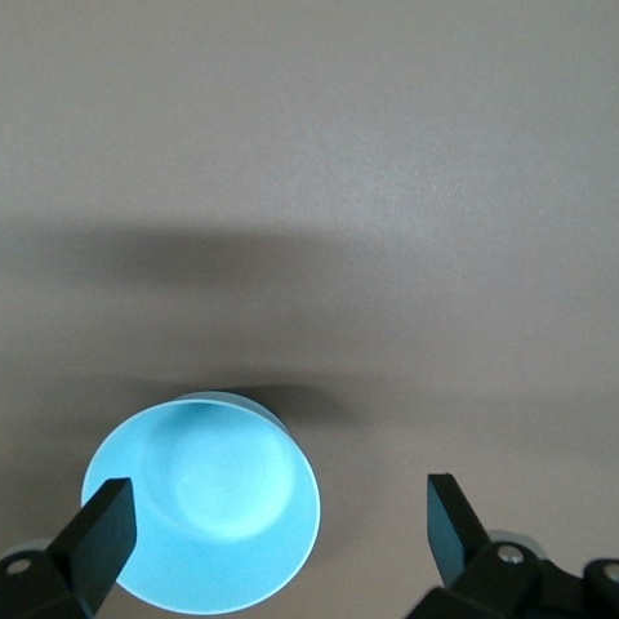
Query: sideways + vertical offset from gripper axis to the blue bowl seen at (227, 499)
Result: 4.1 cm to the left, 6.9 cm down
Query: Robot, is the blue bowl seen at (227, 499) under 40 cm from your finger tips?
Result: Yes
